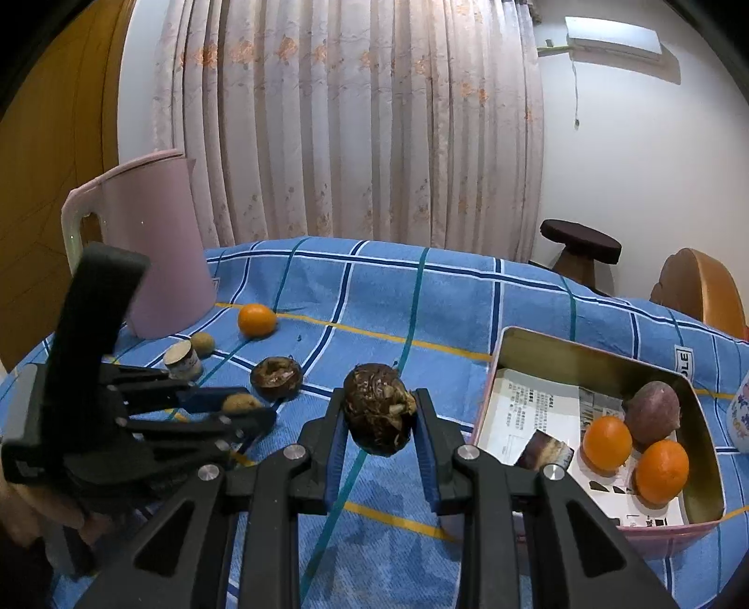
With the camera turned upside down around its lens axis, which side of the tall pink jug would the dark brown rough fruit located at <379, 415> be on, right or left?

left

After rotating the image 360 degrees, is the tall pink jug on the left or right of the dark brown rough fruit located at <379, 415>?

left

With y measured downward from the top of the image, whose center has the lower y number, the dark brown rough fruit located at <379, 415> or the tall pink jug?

the tall pink jug

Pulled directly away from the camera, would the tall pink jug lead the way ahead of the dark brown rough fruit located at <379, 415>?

yes

